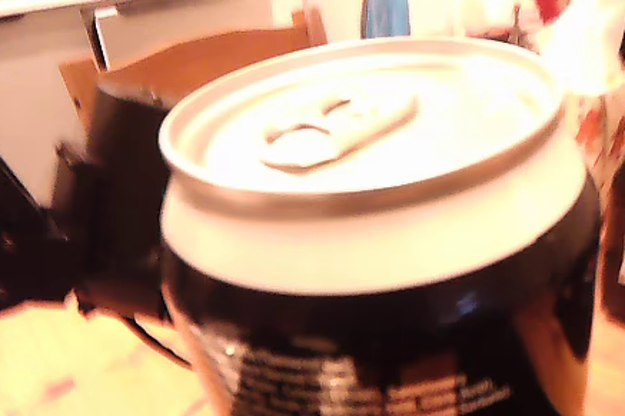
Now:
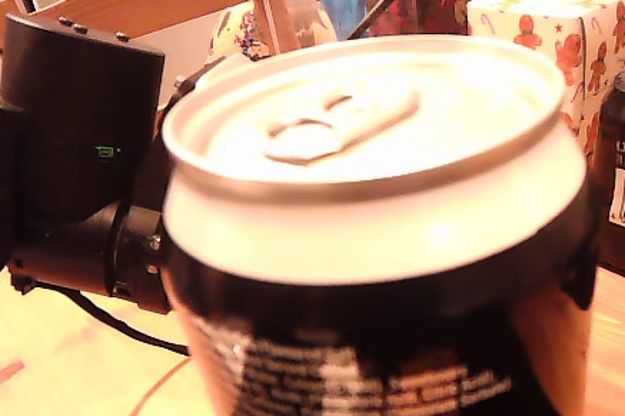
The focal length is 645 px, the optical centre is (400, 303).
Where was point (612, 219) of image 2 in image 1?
[621, 281]
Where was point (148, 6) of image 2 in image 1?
[209, 66]
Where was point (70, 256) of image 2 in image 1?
[132, 286]
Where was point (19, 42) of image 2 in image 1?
[105, 111]
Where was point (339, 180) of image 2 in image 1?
moved
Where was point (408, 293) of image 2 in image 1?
moved
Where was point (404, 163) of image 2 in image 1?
moved
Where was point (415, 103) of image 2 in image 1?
moved
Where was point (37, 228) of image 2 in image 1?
[107, 260]
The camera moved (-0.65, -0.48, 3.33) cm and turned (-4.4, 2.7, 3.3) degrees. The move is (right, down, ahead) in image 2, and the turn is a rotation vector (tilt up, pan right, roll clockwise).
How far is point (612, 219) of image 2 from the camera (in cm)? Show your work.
Same point in image 1: (621, 281)
Lens distortion: small
With the camera's turn undone = (621, 281) rotated by (4.4, -2.7, -3.3) degrees = (586, 220)
Shift in x = 586 - 612 = -26 px
Pixels from centre = 586 - 400 = 186 px
Depth = (focal length · move right - pixels from centre · move ahead) / shift = (645 · (-0.65) - 186 · 3.33) / (-26) = (-419.25 - 619.38) / (-26) = -1038.63 / (-26) = 39.9 cm
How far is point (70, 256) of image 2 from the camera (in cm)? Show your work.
Same point in image 1: (132, 286)
Lens distortion: small
With the camera's turn undone = (132, 286) rotated by (4.4, -2.7, -3.3) degrees = (92, 252)
Shift in x = 92 - 70 = 22 px
Pixels from centre = 92 - 400 = -308 px
Depth = (focal length · move right - pixels from centre · move ahead) / shift = (645 · (-0.65) - (-308) · 3.33) / 22 = (-419.25 - (-1025.64)) / 22 = 606.39 / 22 = 27.6 cm
